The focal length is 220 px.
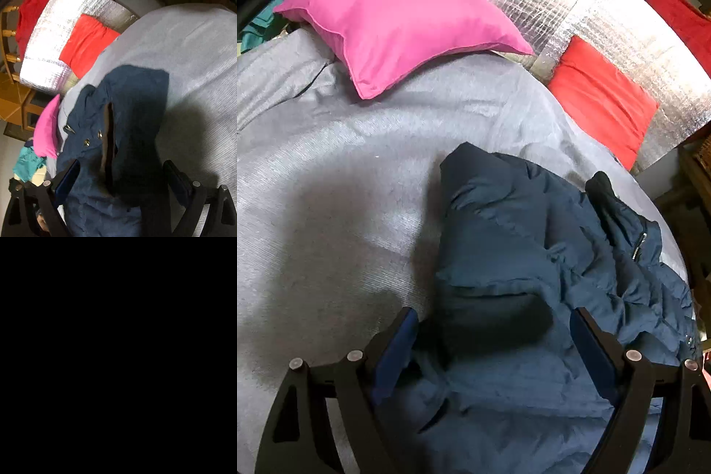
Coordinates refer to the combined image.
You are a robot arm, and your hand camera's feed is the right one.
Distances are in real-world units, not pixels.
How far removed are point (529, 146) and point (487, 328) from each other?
1.016 feet

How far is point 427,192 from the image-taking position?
0.194m

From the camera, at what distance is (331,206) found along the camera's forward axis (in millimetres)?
147

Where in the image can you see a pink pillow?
(405, 39)

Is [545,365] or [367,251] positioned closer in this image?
[545,365]

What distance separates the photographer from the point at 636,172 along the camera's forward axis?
2.575 feet

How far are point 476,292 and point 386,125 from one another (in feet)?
0.660

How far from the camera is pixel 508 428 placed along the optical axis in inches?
4.06

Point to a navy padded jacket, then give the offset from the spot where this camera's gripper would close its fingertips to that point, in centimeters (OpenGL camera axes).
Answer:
(529,255), offset (2.2, 3.1, -0.1)

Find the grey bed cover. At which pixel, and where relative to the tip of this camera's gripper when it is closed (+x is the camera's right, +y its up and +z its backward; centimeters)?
[309,181], offset (-14.8, 9.0, -1.9)

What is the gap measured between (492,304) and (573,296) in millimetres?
60

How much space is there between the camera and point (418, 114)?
23.6 centimetres

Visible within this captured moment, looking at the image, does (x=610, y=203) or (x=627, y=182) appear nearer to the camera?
(x=610, y=203)

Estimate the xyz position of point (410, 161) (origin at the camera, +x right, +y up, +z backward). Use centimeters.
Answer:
(-6.3, 7.4, -20.4)

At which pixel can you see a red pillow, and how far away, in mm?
(602, 98), 510 mm

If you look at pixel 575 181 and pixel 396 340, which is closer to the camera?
pixel 396 340

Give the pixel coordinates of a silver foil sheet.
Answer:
(638, 47)

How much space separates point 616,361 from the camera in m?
0.061

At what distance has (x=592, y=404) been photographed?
0.114 metres

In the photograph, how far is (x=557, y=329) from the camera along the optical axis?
0.114 metres

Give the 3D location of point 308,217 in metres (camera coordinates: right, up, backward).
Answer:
(-0.125, 0.017, -0.135)

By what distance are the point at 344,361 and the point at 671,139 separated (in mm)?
1093
